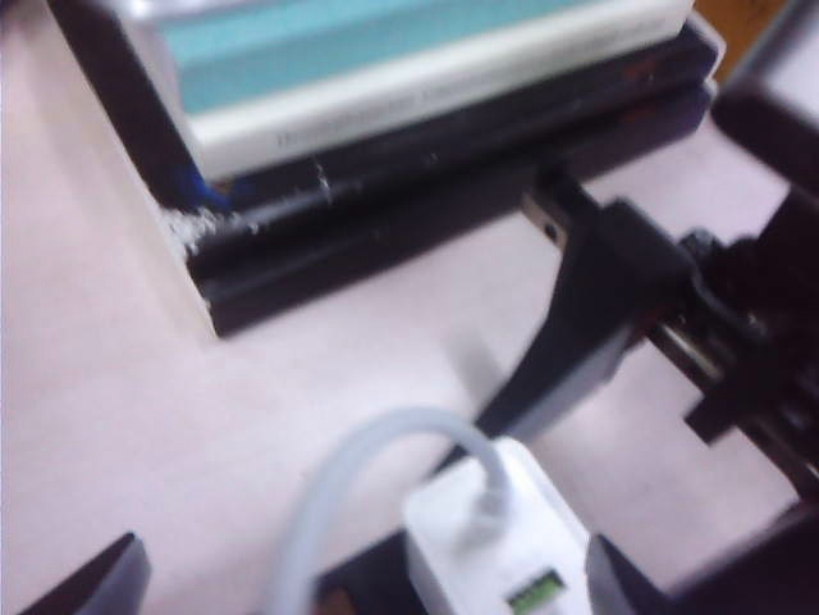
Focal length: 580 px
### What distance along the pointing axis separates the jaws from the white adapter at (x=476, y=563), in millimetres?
16

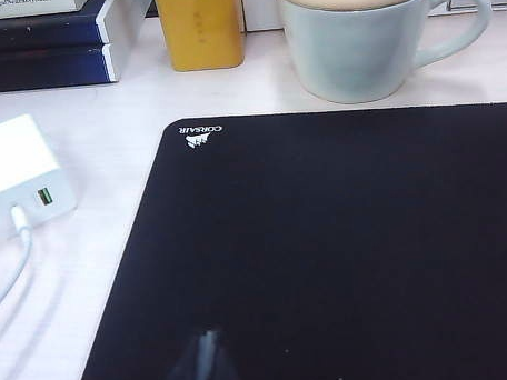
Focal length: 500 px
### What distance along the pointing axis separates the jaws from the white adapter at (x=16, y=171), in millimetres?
163

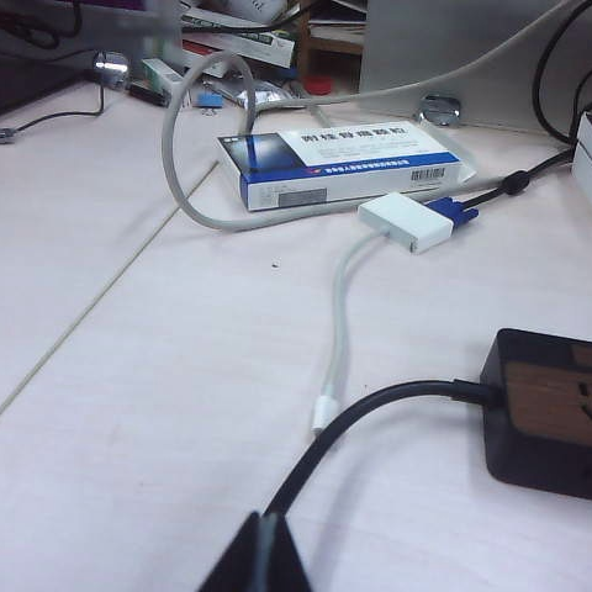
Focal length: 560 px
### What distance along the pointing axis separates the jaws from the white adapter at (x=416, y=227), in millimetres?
305

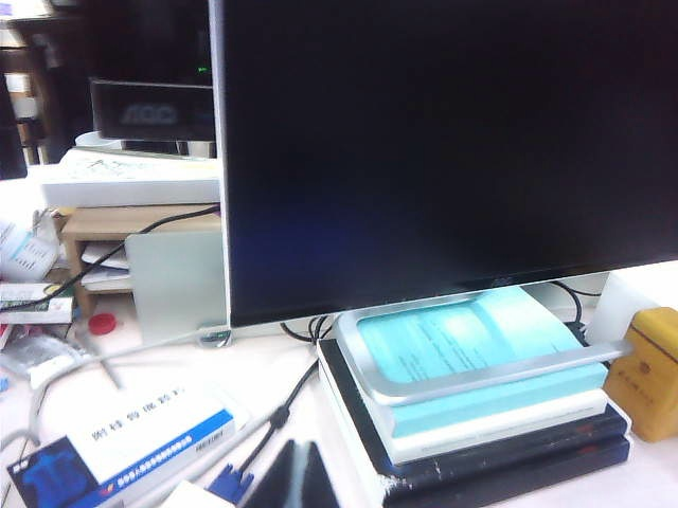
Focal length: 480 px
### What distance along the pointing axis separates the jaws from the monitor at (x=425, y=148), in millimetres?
296

